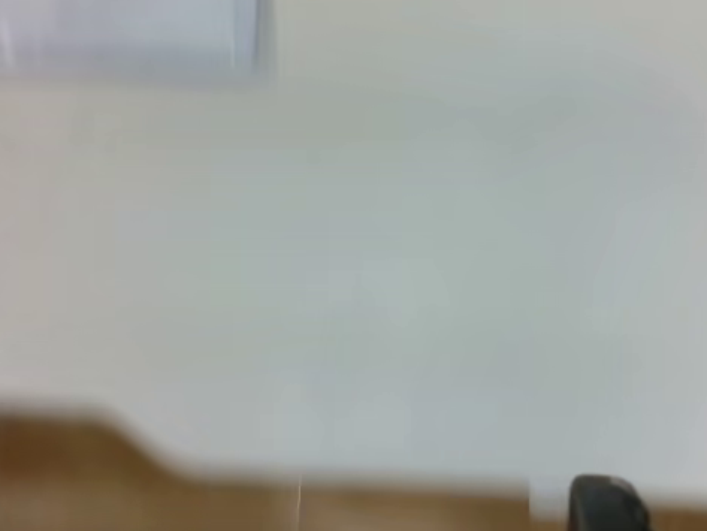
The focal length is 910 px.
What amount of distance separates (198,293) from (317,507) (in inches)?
23.52

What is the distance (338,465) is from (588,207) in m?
0.17

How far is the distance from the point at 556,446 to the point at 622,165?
140 millimetres

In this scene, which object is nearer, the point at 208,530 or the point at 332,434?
the point at 332,434

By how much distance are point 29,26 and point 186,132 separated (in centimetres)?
9.9

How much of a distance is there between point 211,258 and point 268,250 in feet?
0.09

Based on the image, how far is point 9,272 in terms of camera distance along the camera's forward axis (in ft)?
1.51

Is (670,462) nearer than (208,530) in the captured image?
Yes

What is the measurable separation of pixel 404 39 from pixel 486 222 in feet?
0.34

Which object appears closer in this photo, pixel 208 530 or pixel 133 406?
pixel 133 406

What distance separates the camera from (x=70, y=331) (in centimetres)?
45.1

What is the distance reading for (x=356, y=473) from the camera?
0.42m

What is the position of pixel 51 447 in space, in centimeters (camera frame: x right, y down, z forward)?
(-33.8, 20.6, 103.9)

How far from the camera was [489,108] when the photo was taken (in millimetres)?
453

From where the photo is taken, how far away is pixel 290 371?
43.8cm

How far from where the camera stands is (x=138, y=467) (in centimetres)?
102.7

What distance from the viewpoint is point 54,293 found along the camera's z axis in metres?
0.46

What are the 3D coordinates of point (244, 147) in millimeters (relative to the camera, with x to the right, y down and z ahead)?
(-55, -59, 461)

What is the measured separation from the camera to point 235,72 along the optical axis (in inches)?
18.44

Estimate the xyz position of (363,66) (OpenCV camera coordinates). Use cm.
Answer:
(0.5, -10.0, 46.3)

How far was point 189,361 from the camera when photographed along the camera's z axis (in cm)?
44.3
